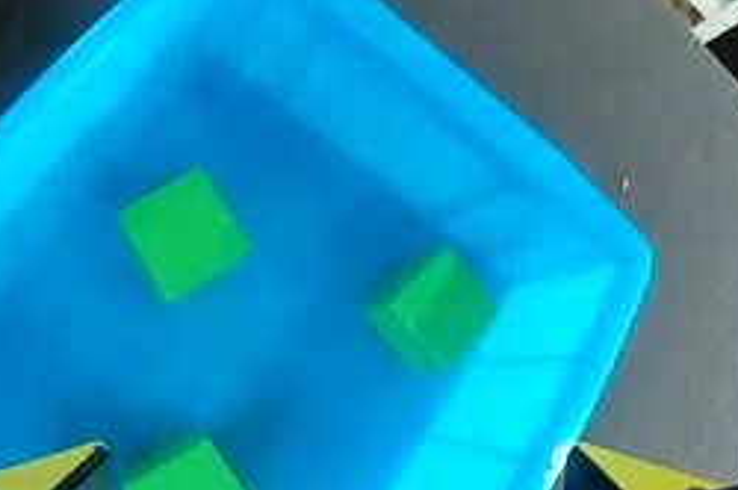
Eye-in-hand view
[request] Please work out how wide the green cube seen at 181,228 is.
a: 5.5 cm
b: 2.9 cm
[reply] b
